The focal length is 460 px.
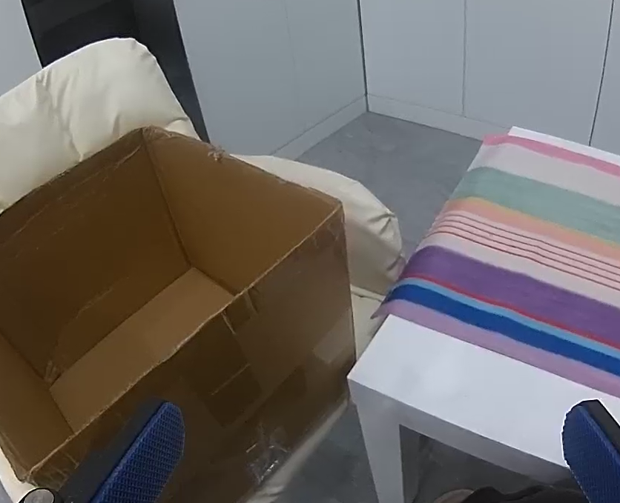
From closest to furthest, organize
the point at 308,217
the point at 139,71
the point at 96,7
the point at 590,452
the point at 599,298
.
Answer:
the point at 590,452 < the point at 308,217 < the point at 599,298 < the point at 139,71 < the point at 96,7

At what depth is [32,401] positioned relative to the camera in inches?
13.98

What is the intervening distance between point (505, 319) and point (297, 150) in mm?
1265

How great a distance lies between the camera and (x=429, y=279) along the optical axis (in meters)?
0.473

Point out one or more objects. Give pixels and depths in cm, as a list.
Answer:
- striped cloth (619, 261): 44.4 cm
- open cardboard box (137, 247): 53.4 cm
- white table (470, 403): 36.1 cm
- cream padded chair (27, 128): 53.8 cm

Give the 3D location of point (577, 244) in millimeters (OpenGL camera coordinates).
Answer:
(316, 11, -476)

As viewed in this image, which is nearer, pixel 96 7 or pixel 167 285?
pixel 167 285

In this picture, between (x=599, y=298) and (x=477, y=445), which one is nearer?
(x=477, y=445)

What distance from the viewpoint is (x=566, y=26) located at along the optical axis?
1048 millimetres

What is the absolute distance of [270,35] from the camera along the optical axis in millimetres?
1282

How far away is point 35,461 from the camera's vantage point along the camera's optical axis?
217 mm

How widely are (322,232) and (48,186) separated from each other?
310 mm

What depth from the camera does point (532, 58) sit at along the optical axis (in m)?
1.193

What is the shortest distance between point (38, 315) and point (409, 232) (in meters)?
0.972

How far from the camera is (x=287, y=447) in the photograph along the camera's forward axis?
392 mm

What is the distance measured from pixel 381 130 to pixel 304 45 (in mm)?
452

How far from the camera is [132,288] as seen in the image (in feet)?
1.802

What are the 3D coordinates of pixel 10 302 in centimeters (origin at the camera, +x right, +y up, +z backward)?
(-33.4, -5.0, -42.1)
